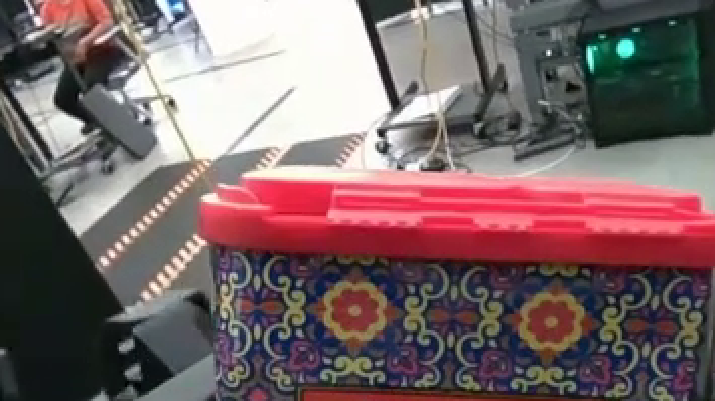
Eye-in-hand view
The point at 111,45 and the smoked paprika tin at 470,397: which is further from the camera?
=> Looks like the point at 111,45.
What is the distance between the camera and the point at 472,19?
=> Roughly 307.5 cm from the viewpoint.
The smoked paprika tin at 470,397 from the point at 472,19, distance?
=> Approximately 316.0 cm.
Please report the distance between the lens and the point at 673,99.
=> I'd estimate 261.4 cm.
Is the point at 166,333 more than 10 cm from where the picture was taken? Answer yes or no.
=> yes
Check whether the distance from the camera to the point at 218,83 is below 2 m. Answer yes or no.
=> no
